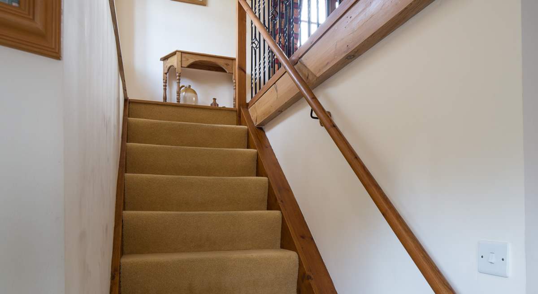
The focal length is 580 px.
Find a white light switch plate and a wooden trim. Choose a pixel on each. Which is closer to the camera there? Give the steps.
White light switch plate: at (493, 258), depth ≈ 162.7 cm
Wooden trim: at (180, 104), depth ≈ 360.3 cm
Compare the depths: 162.7 < 360.3
Closer to the camera: white light switch plate
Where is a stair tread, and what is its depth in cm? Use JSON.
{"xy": [202, 255], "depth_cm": 245.1}
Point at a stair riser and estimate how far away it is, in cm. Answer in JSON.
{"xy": [199, 231], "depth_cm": 261.3}
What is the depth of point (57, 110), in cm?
127.3
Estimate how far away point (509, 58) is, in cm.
161.3
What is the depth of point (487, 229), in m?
1.651
